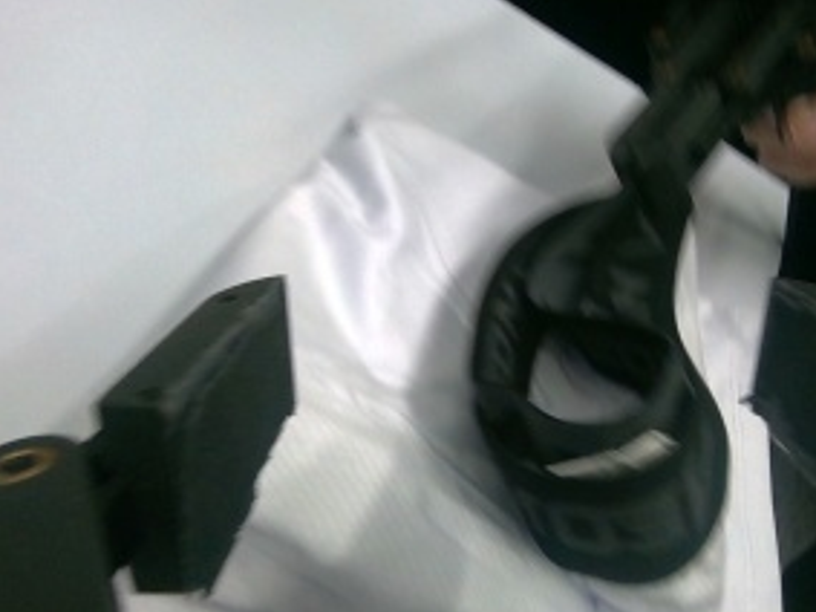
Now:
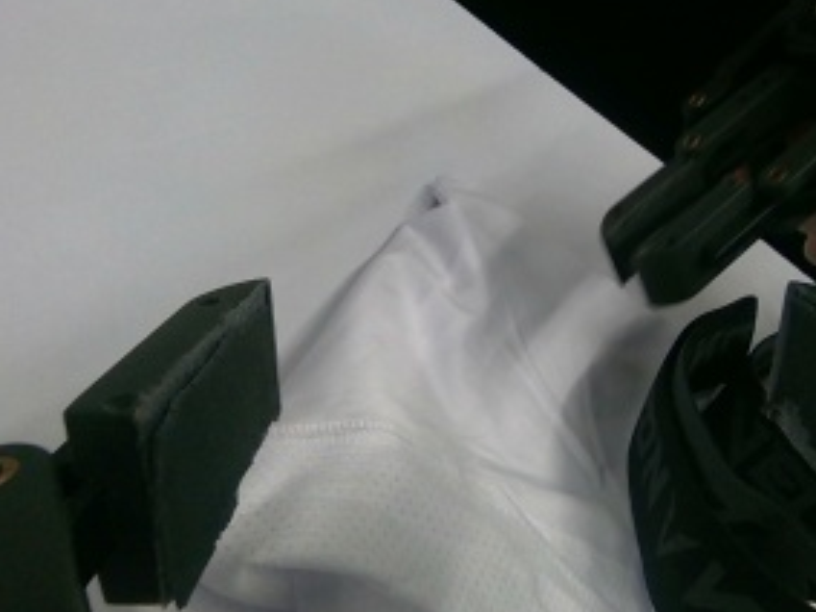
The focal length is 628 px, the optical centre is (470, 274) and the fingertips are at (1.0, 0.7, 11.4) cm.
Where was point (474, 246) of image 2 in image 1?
[387, 169]
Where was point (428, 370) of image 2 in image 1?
[331, 298]
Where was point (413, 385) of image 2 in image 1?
[316, 315]
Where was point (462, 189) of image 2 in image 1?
[382, 113]
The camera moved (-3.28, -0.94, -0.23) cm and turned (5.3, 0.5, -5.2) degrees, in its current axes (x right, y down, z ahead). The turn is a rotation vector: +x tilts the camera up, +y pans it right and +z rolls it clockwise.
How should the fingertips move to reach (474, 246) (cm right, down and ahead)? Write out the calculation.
In image 1: (387, 169)
Lens distortion: small
Without the rotation = (387, 169) rotated by (-5.3, -0.5, 5.2) degrees = (390, 221)
Shift in x = 390 - 474 = -84 px
Pixels from centre = 390 - 470 = -80 px
Depth = (focal length × move right - pixels from centre × move ahead) / shift = (628 × (-3.28) - (-80) × (-0.23)) / (-84) = (-2059.84 - 18.4) / (-84) = -2078.24 / (-84) = 24.7 cm
Right of the camera = (x - centre x) × depth / focal length = (474 - 470) × 24.7 / 628 = 0.2 cm
Down from the camera = (y - centre y) × depth / focal length = (246 - 274) × 24.7 / 628 = -1.1 cm
From the fingertips = (right, down, depth) - fingertips = (0.2, -1.1, 24.7) - (1.0, 0.7, 11.4) = (-0.8, -1.8, 13.3) cm
Between the fingers? no
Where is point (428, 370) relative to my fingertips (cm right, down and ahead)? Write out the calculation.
In image 1: (331, 298)
Lens distortion: small
Without the rotation = (331, 298) rotated by (-5.3, -0.5, 5.2) degrees = (320, 343)
Shift in x = 320 - 428 = -108 px
Pixels from centre = 320 - 470 = -150 px
Depth = (focal length × move right - pixels from centre × move ahead) / shift = (628 × (-3.28) - (-150) × (-0.23)) / (-108) = (-2059.84 - 34.5) / (-108) = -2094.34 / (-108) = 19.4 cm
Right of the camera = (x - centre x) × depth / focal length = (428 - 470) × 19.4 / 628 = -1.3 cm
Down from the camera = (y - centre y) × depth / focal length = (370 - 274) × 19.4 / 628 = 3.0 cm
From the fingertips = (right, down, depth) - fingertips = (-1.3, 3.0, 19.4) - (1.0, 0.7, 11.4) = (-2.3, 2.3, 8.0) cm
Between the fingers? no
